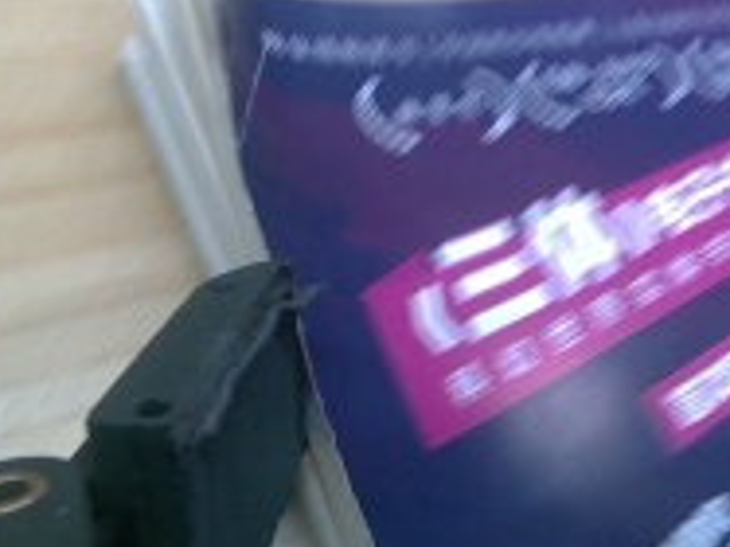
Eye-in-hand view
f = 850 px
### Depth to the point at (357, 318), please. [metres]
Roughly 0.117 metres.

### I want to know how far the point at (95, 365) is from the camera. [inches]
Roughly 5.0 inches.

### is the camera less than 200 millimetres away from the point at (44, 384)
Yep.

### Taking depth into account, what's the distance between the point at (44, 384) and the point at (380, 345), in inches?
Roughly 1.8 inches.

